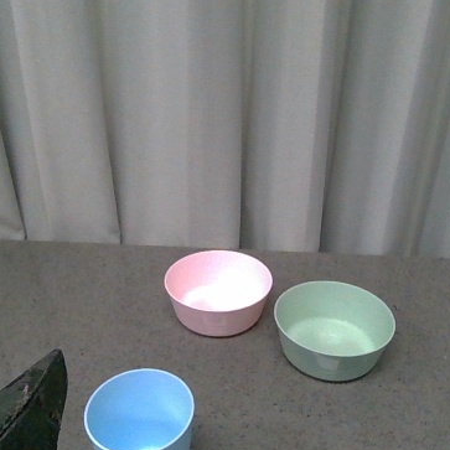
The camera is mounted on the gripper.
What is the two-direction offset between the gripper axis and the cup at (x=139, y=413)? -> left: 7.2 centimetres; down: 23.7 centimetres
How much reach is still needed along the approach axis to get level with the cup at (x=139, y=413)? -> 19.9 centimetres
